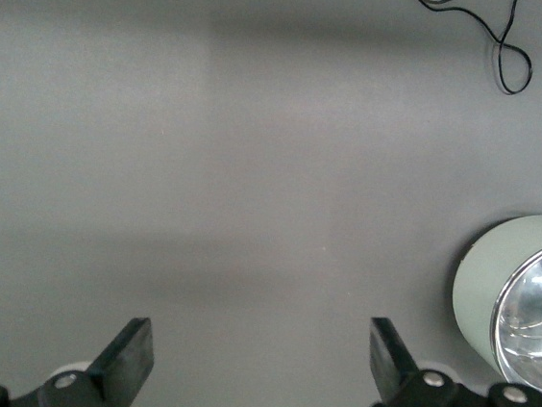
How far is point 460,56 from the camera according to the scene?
53.6cm

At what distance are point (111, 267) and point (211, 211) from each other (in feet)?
0.622

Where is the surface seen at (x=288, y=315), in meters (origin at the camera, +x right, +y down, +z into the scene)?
(0.029, 0.182, 0.609)

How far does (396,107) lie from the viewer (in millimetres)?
551

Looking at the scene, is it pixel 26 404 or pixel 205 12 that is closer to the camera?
pixel 26 404

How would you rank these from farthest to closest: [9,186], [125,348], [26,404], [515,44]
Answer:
[9,186] → [515,44] → [125,348] → [26,404]

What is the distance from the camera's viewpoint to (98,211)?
59.3 centimetres

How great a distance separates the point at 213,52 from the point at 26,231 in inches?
16.27

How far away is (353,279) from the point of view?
0.595 metres

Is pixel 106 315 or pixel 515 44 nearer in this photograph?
pixel 515 44

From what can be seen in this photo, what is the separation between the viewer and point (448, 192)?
1.863 feet

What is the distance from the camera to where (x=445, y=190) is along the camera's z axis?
1.863 ft

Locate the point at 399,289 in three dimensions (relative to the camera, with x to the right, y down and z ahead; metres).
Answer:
(0.207, 0.138, 0.595)

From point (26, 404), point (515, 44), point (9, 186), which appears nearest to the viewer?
point (26, 404)

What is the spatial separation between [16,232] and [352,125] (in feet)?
1.834

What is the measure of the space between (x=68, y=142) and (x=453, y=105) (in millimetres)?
590

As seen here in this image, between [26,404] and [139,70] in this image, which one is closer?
[26,404]

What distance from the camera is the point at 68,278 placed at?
0.612m

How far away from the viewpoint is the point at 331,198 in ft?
1.891

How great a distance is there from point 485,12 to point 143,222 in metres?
0.602

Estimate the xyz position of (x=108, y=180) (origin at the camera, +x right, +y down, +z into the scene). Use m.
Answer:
(-0.255, -0.036, 0.585)

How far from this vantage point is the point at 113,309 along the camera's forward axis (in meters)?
0.617

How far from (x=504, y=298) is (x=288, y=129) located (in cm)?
37.1
